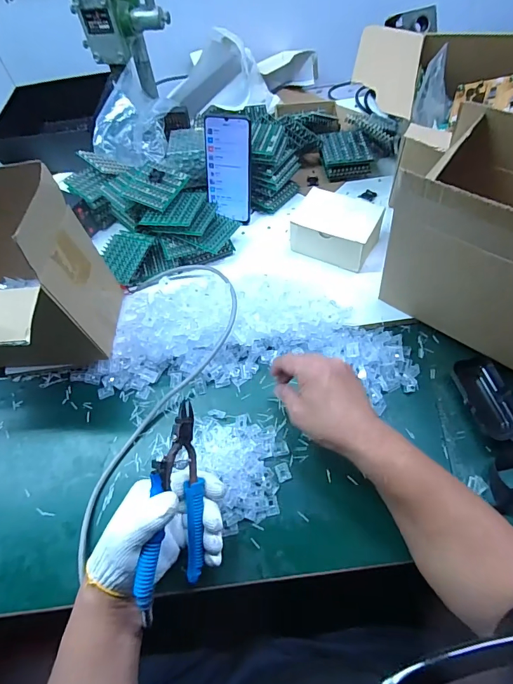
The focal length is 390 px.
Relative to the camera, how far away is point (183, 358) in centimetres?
54.7

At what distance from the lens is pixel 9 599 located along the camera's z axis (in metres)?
0.433

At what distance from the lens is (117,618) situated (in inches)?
15.20

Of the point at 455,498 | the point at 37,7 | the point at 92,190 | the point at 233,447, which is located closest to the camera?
the point at 455,498

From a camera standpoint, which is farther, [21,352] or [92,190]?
[92,190]

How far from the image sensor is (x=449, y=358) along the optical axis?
0.535m

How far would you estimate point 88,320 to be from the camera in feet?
1.689

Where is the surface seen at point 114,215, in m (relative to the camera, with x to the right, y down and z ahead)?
(-0.247, -0.220, 0.681)

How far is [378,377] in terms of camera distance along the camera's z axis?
1.709 feet

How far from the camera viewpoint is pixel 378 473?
0.386m

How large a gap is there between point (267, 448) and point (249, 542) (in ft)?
0.353

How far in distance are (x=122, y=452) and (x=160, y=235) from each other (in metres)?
0.345

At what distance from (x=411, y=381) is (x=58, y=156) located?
2.698 ft

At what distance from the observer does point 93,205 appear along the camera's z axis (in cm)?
67.1

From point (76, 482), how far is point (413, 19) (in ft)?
3.174

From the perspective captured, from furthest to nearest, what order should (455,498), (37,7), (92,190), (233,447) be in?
(37,7) → (92,190) → (233,447) → (455,498)

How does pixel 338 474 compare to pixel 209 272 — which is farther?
pixel 209 272

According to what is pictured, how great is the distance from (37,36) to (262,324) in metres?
0.797

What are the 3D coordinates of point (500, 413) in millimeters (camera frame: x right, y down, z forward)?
(304, 89, 488)

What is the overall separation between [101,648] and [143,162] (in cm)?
66.1

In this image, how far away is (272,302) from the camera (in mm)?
536

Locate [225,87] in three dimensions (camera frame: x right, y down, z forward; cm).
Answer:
(-6.2, -50.5, 77.6)

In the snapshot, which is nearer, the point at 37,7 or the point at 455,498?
the point at 455,498
